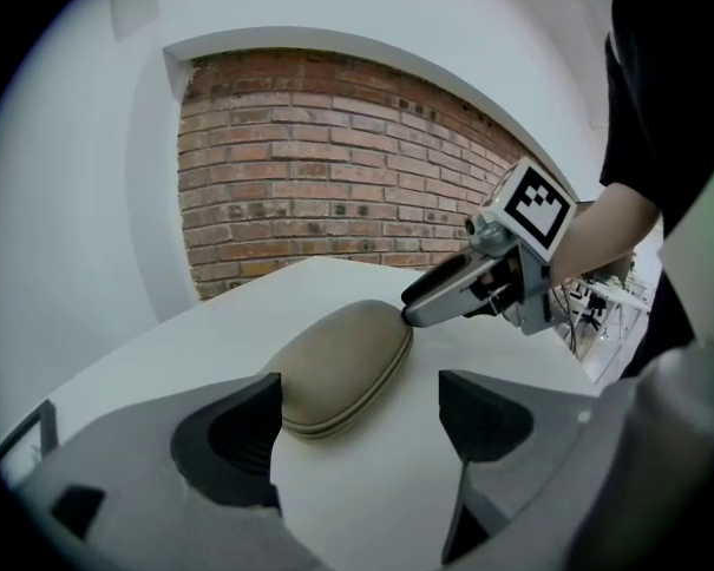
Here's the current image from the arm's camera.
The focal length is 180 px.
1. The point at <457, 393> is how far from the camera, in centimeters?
Around 7.1 centimeters.
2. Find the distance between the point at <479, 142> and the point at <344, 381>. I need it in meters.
Just about 1.059 meters.
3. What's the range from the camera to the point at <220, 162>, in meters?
That's 0.388 meters.
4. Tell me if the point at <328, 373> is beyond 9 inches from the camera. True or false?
false
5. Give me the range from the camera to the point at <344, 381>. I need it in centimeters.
Roughly 10.2 centimeters.
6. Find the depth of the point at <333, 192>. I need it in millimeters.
Close to 529 millimeters.
